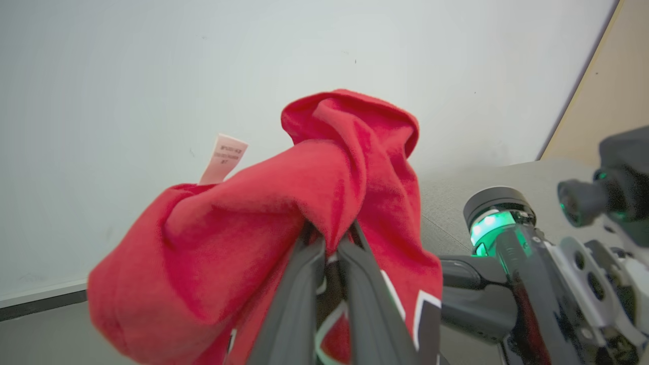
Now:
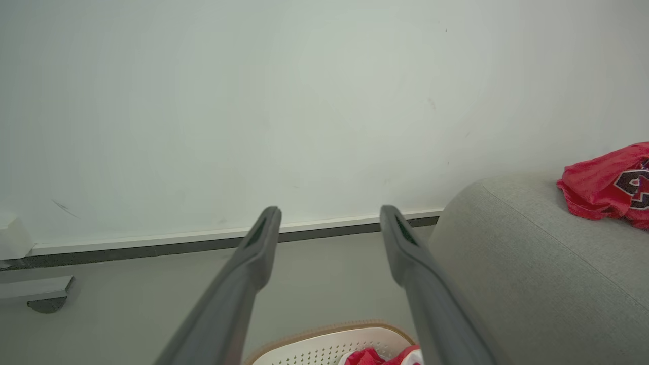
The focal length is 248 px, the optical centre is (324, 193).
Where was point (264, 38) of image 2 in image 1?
[177, 82]
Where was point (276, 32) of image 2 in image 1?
[188, 75]
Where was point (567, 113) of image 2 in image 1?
[459, 128]
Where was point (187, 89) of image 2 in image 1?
[97, 134]
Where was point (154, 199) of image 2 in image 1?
[69, 249]
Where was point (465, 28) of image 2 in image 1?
[365, 66]
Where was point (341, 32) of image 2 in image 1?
[254, 73]
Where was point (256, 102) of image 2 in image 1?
[175, 141]
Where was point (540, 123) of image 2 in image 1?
[439, 138]
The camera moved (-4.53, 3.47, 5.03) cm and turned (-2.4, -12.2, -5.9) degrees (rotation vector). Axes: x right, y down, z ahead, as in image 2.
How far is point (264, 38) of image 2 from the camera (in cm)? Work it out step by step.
Same point in image 1: (177, 82)
Lens distortion: small
Without the rotation = (177, 82) rotated by (2.4, 12.2, 5.9) degrees = (250, 69)
Disparity in y = 69 - 38 = 31 px
Pixels from centre = 69 - 193 = -124 px
Depth = (focal length * move down - pixels from centre * move ahead) / disparity = (248 * 3.47 - (-124) * 5.03) / 31 = (860.56 - (-623.72)) / 31 = 1484.28 / 31 = 47.9 cm
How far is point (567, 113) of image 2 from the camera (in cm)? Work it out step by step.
Same point in image 1: (459, 128)
Lens distortion: too large to triangulate
Estimated depth: about 79.7 cm
